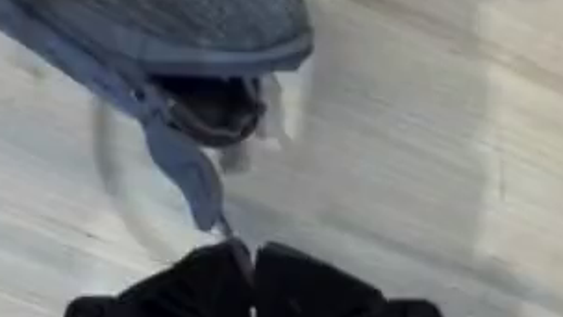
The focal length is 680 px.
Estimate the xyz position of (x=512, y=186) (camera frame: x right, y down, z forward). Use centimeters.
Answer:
(9.7, 1.2, 29.1)

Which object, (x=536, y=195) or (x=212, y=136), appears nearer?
(x=212, y=136)

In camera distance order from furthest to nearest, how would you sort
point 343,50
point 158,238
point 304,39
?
point 158,238 → point 343,50 → point 304,39

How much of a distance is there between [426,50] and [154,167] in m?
0.12

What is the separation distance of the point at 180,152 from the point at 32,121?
0.07 meters

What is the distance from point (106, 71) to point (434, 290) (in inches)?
7.11

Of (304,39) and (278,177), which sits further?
(278,177)

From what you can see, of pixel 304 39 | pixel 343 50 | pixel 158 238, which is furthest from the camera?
pixel 158 238

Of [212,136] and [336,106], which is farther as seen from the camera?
[336,106]

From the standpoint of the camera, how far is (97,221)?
29.9 cm

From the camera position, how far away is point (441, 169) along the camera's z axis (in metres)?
0.29

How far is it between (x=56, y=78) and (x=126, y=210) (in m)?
0.06

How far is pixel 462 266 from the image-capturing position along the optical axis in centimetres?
30.3

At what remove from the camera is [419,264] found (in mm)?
303

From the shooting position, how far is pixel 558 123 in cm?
28.2

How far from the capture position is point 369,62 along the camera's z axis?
0.28m

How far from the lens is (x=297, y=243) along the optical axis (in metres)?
0.30

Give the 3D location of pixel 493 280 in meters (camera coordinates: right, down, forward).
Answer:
(0.095, 0.055, 0.305)

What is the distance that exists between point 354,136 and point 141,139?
9.0 cm

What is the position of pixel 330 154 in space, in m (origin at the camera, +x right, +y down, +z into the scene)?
(0.020, -0.001, 0.288)

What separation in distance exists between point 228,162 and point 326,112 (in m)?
0.05

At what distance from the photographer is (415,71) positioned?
0.907 feet

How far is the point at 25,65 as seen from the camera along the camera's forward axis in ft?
0.91
